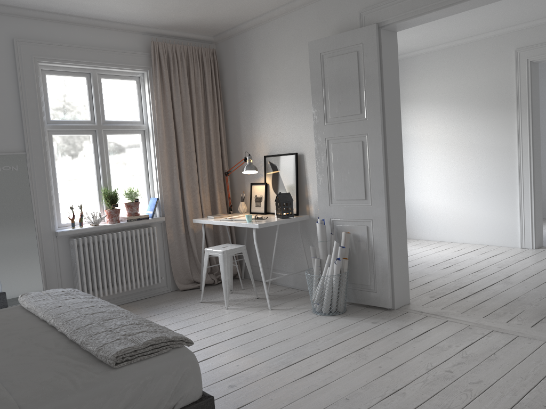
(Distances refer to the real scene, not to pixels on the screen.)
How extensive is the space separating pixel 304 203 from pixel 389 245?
40.8 inches

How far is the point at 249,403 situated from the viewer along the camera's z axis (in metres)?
2.58

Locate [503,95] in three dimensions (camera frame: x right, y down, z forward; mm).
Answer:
(2951, -1374, 6051)

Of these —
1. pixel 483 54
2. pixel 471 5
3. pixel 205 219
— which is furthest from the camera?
pixel 483 54

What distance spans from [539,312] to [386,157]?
1683mm

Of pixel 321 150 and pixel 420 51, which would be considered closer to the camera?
pixel 321 150

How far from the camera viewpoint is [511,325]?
11.3 ft

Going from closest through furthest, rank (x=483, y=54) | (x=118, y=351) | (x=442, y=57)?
1. (x=118, y=351)
2. (x=483, y=54)
3. (x=442, y=57)

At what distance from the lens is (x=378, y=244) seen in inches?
156

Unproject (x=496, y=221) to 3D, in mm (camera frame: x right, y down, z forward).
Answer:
(2969, 245, 6291)

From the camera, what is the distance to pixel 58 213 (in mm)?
4459

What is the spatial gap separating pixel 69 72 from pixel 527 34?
526 cm

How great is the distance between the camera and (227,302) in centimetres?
435

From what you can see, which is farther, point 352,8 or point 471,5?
point 352,8

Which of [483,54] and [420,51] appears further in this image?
[420,51]

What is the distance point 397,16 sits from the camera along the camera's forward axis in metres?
3.65

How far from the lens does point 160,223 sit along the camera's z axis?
5.05m

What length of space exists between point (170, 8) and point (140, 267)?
2511mm

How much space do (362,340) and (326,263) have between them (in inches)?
33.9

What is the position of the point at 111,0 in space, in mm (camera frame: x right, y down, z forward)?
(-1388, -1740, 4068)

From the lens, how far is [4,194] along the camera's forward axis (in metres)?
4.04

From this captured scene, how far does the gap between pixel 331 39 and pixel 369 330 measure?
95.3 inches

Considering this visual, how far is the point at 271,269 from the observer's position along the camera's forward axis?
15.1ft
